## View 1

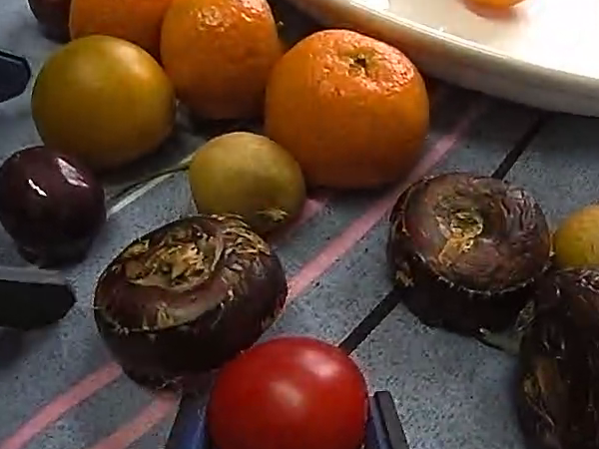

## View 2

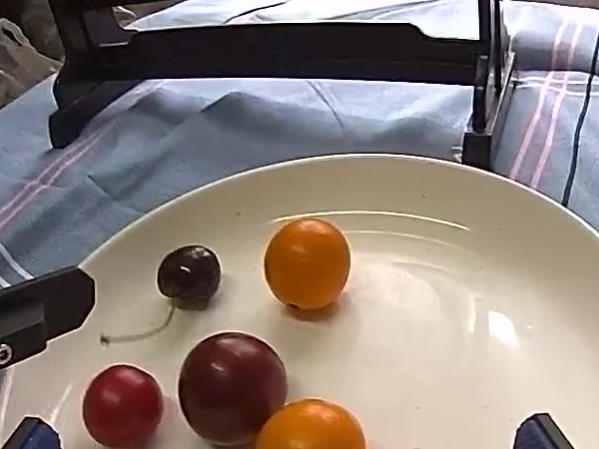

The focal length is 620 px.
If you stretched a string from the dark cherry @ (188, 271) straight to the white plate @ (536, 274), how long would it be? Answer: approx. 15.4 centimeters
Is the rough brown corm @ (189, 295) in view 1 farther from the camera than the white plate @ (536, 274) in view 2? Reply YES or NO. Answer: NO
